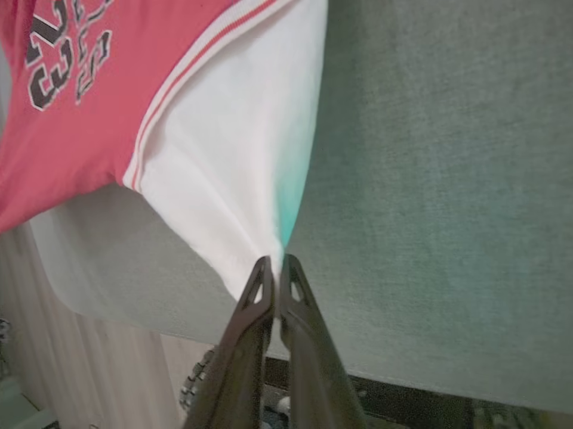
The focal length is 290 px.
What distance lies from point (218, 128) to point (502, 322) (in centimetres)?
17.1

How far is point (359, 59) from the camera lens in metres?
0.148

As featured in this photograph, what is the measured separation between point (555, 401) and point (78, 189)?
1.121 feet

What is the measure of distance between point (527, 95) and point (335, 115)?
0.267 feet

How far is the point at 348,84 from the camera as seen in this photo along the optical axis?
0.153m

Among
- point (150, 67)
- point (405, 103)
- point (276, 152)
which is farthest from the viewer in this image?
point (150, 67)

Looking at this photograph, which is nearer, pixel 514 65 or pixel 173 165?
pixel 514 65

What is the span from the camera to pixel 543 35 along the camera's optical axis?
4.43 inches

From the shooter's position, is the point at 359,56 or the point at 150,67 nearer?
the point at 359,56

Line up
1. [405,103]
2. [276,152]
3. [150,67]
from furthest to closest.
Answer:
[150,67], [405,103], [276,152]

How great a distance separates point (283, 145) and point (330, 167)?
5.9 centimetres

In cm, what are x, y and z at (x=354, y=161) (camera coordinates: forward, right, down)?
(16.3, 3.7, -2.9)

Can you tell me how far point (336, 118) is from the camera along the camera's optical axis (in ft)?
0.529

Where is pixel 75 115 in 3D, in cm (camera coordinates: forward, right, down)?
(22.5, -16.7, -7.8)

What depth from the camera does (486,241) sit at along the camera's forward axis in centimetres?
14.4

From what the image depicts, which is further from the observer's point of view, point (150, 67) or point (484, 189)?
point (150, 67)

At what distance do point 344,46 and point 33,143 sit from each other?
11.41 inches

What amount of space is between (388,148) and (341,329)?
130mm

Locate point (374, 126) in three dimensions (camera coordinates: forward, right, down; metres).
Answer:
(0.152, 0.045, -0.045)

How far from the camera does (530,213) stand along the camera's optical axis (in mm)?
131

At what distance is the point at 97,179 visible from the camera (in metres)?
0.222

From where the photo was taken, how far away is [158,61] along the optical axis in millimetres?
179

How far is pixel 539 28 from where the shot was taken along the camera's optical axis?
4.44 inches
